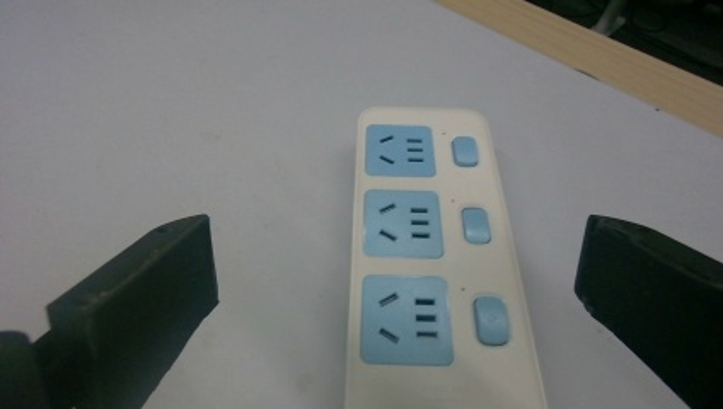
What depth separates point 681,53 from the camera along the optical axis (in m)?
1.36

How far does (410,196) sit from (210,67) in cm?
19.0

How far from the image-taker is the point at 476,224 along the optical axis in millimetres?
165

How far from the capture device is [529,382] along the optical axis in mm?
131

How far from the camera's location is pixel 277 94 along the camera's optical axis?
254 mm

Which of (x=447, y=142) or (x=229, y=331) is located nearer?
(x=229, y=331)

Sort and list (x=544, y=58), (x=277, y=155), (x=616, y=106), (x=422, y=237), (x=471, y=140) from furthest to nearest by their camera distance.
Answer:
(x=544, y=58)
(x=616, y=106)
(x=277, y=155)
(x=471, y=140)
(x=422, y=237)

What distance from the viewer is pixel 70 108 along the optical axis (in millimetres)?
244

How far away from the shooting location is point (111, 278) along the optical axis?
6.2 centimetres

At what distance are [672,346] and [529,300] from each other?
4.42 inches

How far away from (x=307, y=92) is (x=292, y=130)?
0.04 metres

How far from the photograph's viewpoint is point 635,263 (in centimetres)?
7.4

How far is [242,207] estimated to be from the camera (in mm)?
204

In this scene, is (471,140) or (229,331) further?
(471,140)

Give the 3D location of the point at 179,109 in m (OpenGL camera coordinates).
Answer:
(-0.120, 0.062, -0.245)

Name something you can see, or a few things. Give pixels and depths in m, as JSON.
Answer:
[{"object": "power strip", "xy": [430, 256], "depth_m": 0.157}]

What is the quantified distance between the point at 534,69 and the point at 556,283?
0.17m

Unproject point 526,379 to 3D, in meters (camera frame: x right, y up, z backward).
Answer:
(0.059, -0.062, -0.131)
